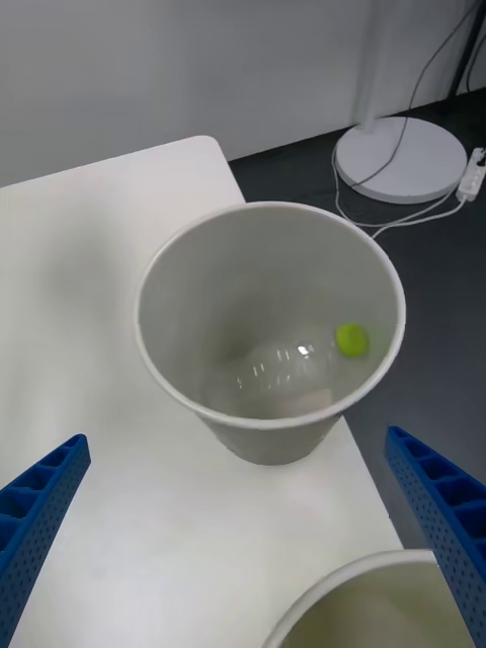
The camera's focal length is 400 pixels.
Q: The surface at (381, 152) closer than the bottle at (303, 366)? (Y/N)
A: N
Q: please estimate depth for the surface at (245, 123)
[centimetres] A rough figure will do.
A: I'd say 183 centimetres.
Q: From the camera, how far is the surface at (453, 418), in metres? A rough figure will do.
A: Its depth is about 1.20 metres.
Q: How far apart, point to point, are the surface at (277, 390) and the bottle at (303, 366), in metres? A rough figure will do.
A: Roughly 0.05 metres.
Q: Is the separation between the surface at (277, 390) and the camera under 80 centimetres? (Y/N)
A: Y
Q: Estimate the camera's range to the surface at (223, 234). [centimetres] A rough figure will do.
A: Around 38 centimetres.
